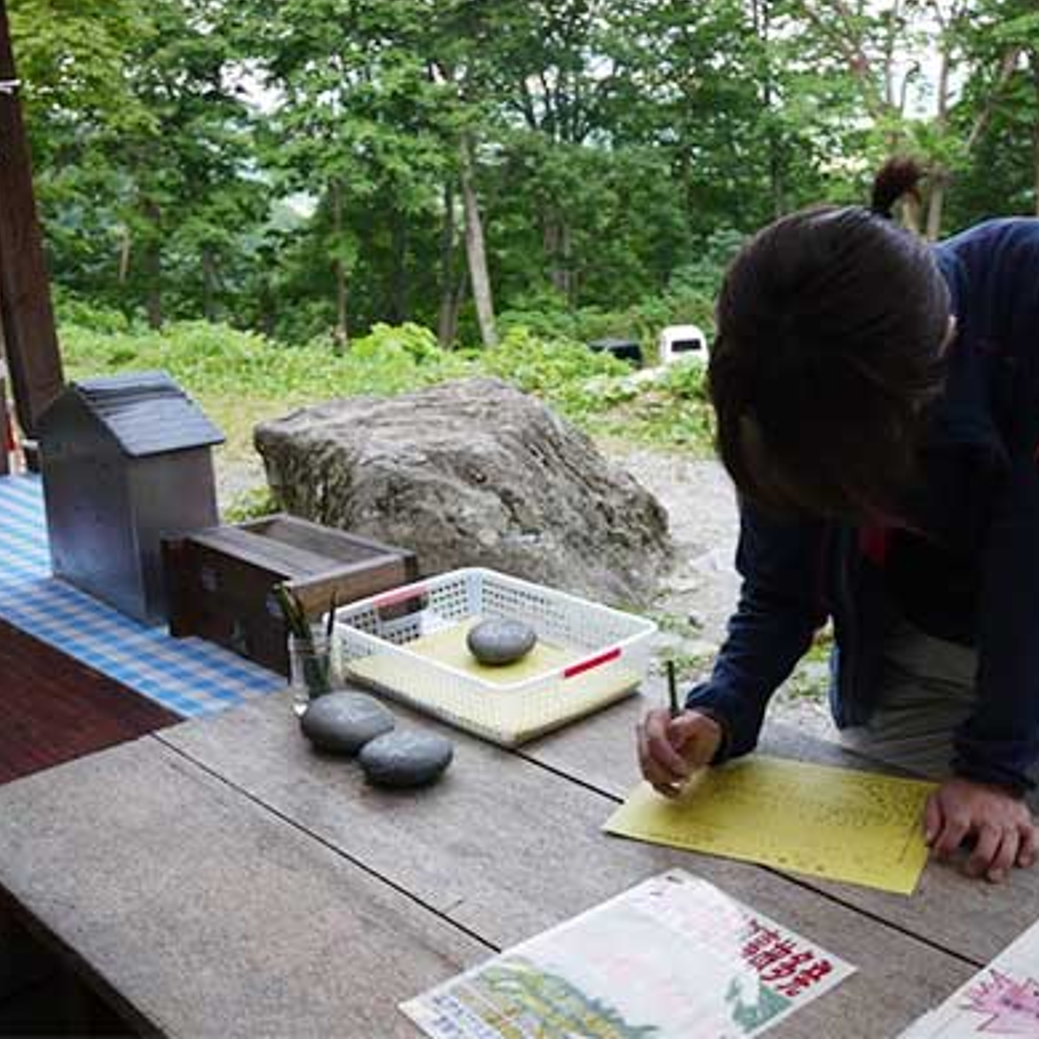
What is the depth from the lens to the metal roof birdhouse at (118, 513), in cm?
170.8
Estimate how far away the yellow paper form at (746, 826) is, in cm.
100.0
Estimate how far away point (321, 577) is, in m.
1.575
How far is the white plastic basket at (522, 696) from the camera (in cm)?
130.6
